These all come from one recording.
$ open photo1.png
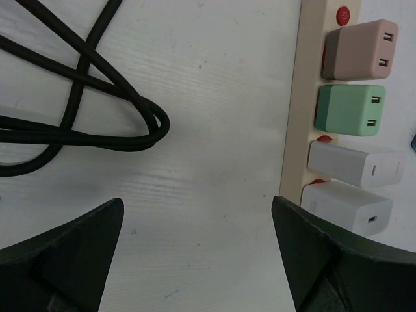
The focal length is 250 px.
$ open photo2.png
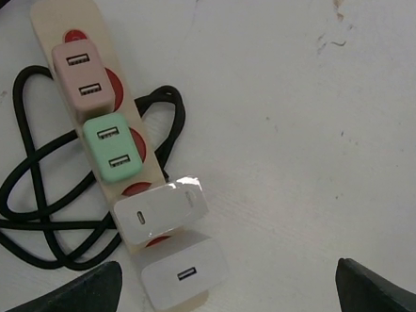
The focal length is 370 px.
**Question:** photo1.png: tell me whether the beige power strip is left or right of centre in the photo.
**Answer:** right

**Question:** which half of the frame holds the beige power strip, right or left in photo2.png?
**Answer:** left

